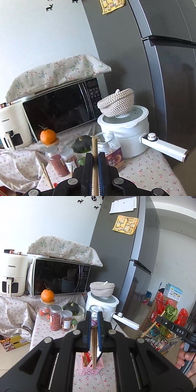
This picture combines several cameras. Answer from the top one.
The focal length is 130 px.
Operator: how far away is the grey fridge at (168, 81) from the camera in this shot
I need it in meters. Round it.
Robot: 0.54 m
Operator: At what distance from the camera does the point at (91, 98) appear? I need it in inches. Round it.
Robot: 29 in
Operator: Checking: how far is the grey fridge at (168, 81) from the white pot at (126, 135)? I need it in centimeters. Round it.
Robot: 32 cm
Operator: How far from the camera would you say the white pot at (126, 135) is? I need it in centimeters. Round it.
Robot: 47 cm
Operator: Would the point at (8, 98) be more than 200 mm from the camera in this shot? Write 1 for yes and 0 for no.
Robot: 1
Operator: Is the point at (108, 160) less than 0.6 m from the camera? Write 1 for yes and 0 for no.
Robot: 1
